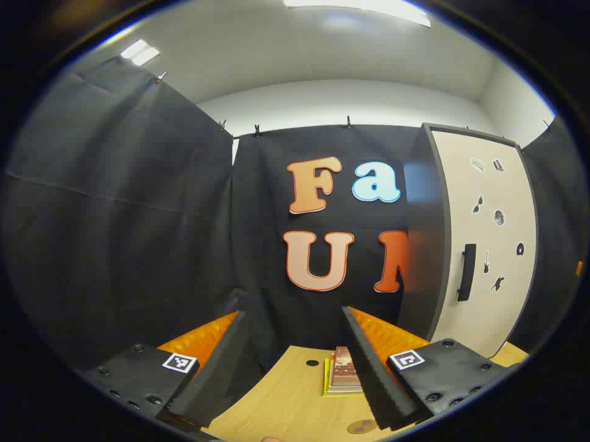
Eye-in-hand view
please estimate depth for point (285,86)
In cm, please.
roughly 153.9 cm

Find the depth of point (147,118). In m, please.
roughly 0.446 m

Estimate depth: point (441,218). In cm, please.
roughly 36.7 cm

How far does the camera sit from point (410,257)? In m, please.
roughly 0.598 m

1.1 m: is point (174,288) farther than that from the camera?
no

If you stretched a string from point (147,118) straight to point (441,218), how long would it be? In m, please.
roughly 0.947 m

